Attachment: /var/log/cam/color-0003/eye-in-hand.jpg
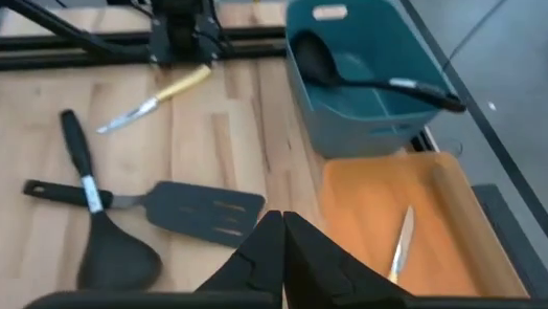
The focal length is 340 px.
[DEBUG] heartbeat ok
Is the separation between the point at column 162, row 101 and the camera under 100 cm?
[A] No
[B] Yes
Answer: B
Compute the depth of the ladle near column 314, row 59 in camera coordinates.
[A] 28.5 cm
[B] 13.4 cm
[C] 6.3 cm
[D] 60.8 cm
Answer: D
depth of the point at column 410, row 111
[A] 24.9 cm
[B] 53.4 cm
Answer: B
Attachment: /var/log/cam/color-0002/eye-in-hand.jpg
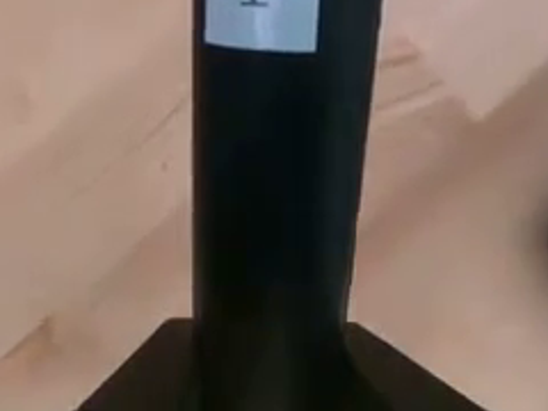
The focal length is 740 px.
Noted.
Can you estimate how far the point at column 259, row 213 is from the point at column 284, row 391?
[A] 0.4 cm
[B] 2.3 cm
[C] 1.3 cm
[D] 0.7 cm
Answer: B
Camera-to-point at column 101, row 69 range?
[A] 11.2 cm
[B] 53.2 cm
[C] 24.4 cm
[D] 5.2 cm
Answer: C
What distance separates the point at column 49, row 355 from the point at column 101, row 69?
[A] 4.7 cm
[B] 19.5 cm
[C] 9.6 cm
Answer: C
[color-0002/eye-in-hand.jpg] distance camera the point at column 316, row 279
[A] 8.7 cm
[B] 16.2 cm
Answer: A
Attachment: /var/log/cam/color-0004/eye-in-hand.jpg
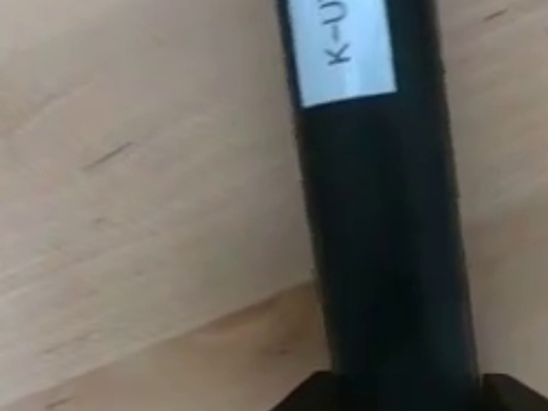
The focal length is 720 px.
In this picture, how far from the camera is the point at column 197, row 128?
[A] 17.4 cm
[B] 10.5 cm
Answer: B
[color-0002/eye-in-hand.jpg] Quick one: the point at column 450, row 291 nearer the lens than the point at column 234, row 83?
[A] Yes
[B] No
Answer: B
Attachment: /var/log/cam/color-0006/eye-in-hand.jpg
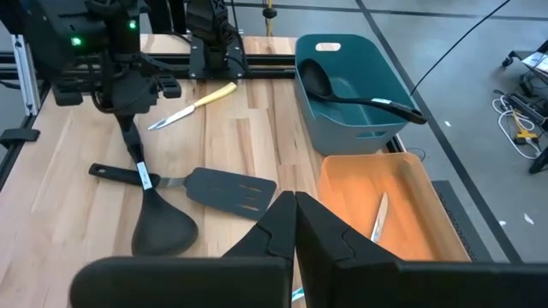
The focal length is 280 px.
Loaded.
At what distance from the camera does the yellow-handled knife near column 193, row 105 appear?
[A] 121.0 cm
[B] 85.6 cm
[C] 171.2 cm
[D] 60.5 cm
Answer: D
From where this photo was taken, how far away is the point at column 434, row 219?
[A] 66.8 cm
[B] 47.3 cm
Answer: B
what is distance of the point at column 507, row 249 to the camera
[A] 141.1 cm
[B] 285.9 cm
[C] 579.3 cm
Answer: A
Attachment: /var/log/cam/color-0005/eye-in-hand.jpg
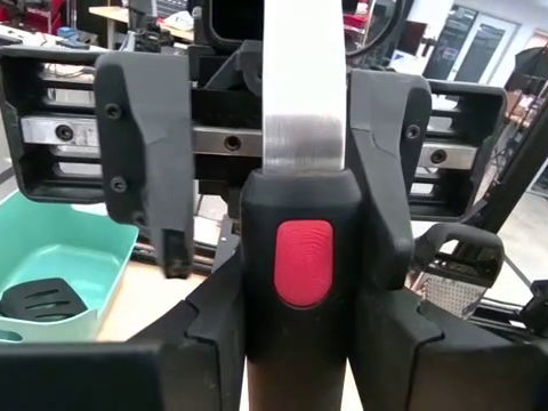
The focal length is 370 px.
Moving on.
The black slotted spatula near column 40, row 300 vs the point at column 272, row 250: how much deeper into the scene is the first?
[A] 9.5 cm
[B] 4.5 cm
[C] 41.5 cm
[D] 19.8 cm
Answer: C
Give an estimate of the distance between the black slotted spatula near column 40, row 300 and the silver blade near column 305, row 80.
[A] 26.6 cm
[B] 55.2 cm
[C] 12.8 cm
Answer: B
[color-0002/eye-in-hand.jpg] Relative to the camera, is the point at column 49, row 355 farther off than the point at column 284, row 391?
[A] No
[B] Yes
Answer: B
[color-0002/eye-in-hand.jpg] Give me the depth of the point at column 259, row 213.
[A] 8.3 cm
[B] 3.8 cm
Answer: A
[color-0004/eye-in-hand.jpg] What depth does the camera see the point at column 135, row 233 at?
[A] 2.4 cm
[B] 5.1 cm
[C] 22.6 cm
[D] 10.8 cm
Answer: D
